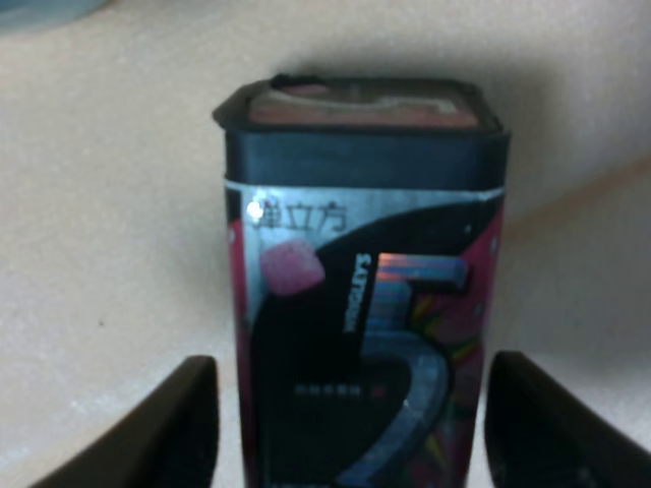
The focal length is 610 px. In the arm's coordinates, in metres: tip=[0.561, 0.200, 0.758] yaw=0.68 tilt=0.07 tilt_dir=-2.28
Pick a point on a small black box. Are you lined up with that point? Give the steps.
Small black box: at (361, 306)
Spot straight below the gripper: (347, 398)
Error right in the image ≈ 0.002 m
Error up in the image ≈ 0.029 m
Image right, in the arm's axes = (cos(yaw), sin(yaw)) = (cos(0.68), sin(0.68)) = (0.778, 0.629)
Image up, in the arm's axes = (-sin(yaw), cos(yaw)) = (-0.629, 0.778)
Move = error right × image right + error up × image up = 0.002 × (0.778, 0.629) + 0.029 × (-0.629, 0.778) = (-0.017, 0.024) m
New position = tip + move = (0.561, 0.200) + (-0.017, 0.024) = (0.544, 0.224) m
Length of the move = √((-0.017)² + 0.024²) = 0.029 m
Lined up (within 0.02 m)? 0.029 ≥ 0.02, so no
